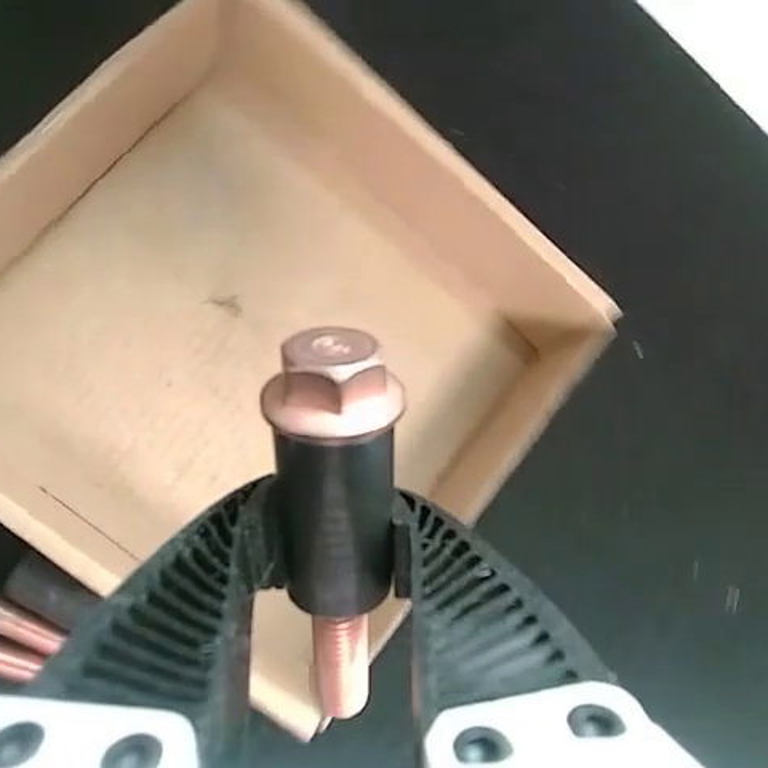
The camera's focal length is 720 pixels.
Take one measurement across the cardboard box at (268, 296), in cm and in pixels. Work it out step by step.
Real span: about 16.0 cm
Edges: (32, 545), (427, 129)
Apparent span = sqrt((427 - 32)^2 + (545 - 129)^2) = 574 px
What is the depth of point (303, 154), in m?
0.251
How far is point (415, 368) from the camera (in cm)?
25.0
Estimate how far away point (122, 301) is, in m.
0.230
